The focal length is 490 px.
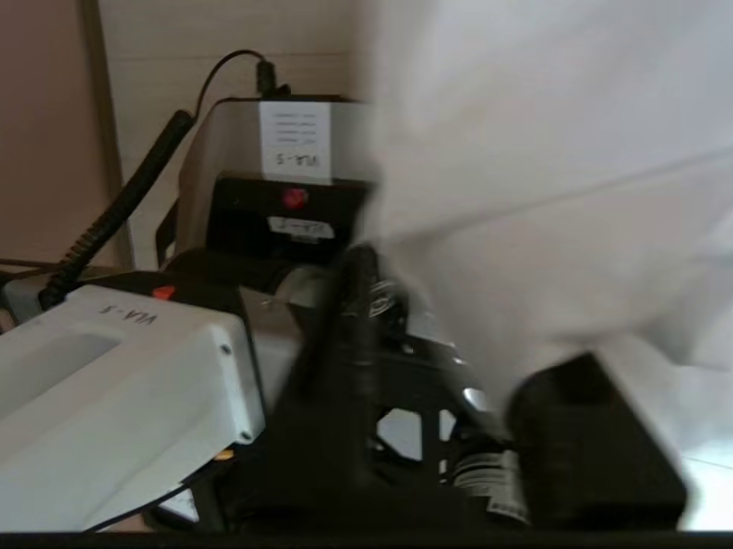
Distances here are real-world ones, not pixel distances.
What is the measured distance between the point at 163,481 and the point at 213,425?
0.057 m

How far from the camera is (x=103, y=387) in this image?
1.098 ft

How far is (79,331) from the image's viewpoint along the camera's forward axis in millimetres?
401

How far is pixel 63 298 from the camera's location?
484mm

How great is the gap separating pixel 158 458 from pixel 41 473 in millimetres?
90

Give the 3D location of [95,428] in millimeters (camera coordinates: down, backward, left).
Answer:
(98, -320, 172)

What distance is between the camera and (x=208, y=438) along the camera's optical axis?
0.424 m

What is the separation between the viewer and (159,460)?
1.232ft

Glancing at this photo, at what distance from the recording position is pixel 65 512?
0.309m

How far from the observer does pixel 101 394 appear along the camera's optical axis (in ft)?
1.079

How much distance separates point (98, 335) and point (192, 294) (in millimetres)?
89

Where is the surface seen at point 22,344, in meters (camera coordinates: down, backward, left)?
(0.053, -0.380, 0.259)

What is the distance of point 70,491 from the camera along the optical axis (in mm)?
311

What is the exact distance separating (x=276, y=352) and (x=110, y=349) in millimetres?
121

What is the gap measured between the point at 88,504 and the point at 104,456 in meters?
0.031

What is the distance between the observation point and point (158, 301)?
17.65 inches

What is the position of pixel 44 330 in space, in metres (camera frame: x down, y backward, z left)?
(0.045, -0.401, 0.255)
